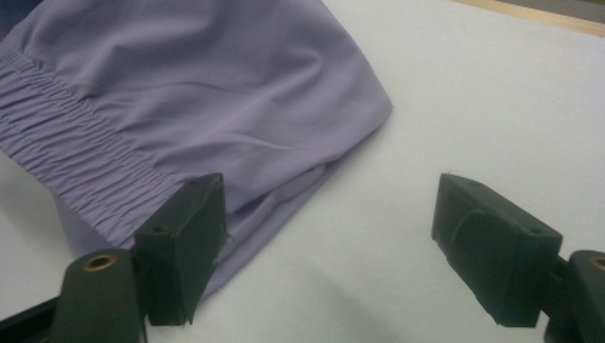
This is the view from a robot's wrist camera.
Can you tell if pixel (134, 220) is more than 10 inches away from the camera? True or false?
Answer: false
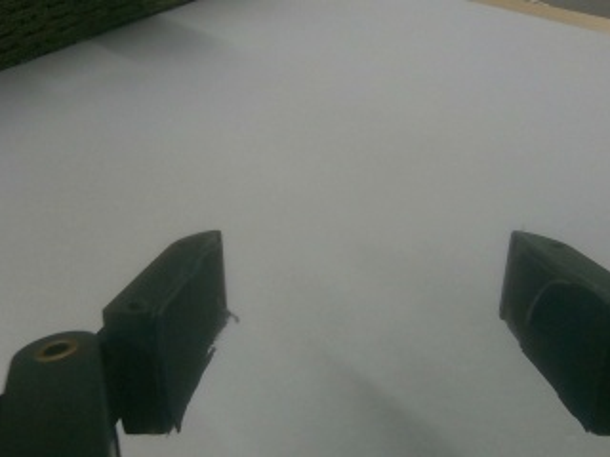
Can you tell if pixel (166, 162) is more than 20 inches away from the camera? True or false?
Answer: false
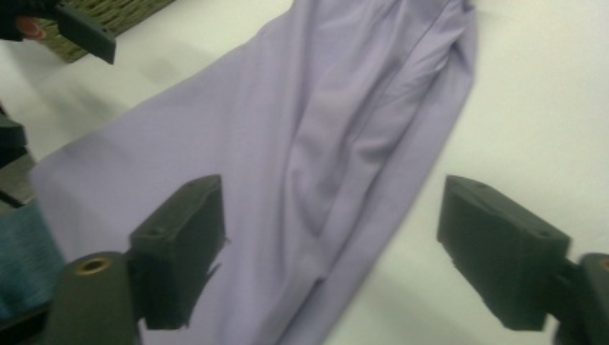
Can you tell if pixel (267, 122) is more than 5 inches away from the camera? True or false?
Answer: true
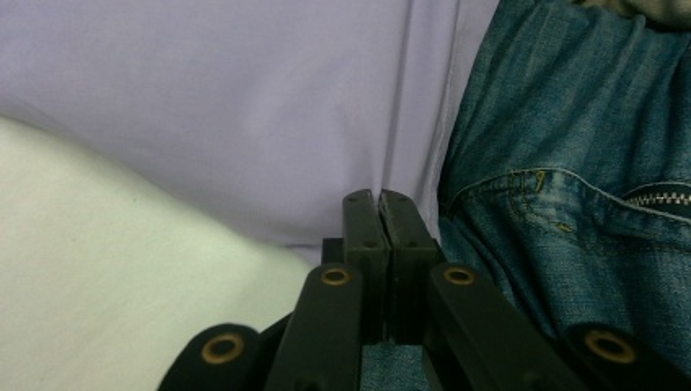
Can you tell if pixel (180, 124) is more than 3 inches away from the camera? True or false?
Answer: true
